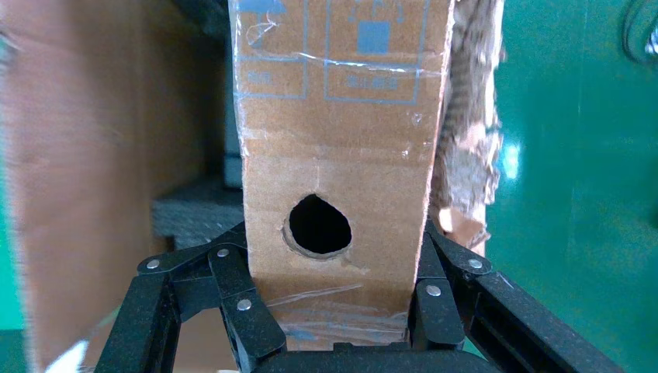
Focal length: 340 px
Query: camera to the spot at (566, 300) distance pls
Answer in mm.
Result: Approx. 443 mm
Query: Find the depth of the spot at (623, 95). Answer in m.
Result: Approx. 0.381 m
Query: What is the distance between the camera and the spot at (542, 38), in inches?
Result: Approx. 14.3 in
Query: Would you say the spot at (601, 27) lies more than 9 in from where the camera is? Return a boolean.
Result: True
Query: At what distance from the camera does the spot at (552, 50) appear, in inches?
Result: Approx. 14.5 in
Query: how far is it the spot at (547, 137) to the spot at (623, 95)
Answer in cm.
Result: Approx. 9.3 cm
